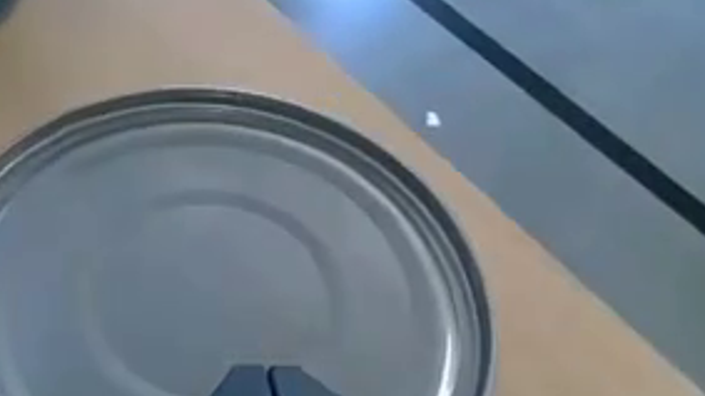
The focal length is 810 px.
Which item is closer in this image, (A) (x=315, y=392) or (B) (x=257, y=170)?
(A) (x=315, y=392)

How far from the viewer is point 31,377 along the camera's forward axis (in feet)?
0.436

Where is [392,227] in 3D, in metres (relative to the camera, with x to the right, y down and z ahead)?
(0.007, 0.006, 0.167)

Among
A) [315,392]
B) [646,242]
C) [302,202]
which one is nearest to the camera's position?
[315,392]

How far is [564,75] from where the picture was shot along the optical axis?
2.011m

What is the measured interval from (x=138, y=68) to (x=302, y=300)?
275 mm

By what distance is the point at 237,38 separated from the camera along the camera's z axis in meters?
0.425

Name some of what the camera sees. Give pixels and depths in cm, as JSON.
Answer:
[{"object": "silvery tin", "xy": [208, 275], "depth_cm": 15.1}]

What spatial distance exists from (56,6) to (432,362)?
1.115 feet

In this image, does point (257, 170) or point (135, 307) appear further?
point (257, 170)

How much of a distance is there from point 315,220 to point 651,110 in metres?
1.952

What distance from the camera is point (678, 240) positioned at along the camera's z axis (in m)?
1.735

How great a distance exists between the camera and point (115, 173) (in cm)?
16.1

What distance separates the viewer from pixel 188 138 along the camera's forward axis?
170 mm

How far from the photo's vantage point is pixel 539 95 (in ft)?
6.400

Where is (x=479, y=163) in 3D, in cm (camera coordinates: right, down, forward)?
(24.9, -6.8, 175.9)

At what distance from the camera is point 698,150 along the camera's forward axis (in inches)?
76.00

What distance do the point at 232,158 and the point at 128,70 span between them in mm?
246
